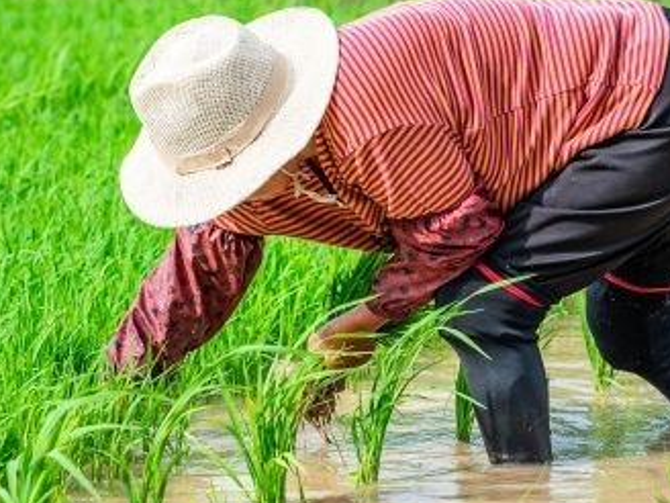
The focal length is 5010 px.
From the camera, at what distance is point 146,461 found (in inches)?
329

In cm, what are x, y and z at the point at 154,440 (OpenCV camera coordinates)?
(-30, 31, 825)

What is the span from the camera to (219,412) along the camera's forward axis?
9996mm

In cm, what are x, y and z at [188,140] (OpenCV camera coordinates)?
(-23, -18, 796)

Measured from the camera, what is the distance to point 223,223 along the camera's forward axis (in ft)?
28.0

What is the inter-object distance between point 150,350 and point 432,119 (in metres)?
1.01

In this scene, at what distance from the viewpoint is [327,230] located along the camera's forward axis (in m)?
8.55

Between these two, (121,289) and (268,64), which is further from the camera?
(121,289)

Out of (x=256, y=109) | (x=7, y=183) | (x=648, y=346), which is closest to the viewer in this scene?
(x=256, y=109)

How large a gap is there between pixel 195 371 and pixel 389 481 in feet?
1.77

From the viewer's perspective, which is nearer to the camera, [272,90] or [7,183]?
[272,90]

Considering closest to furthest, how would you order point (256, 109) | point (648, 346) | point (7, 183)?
point (256, 109) < point (648, 346) < point (7, 183)

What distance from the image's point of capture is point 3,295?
9.70m

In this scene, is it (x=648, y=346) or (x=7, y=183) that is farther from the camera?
(x=7, y=183)

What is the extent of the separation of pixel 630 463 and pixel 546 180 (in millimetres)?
729

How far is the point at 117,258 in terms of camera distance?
34.4 ft

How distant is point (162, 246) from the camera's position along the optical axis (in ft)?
35.9

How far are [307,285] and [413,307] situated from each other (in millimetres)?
1988

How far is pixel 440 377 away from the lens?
1047cm

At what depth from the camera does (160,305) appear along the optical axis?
8.76 meters

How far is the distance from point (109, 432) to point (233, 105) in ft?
3.27

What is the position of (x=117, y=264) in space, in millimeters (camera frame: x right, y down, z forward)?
(-452, 28, 10421)

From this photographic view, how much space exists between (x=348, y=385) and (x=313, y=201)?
182cm
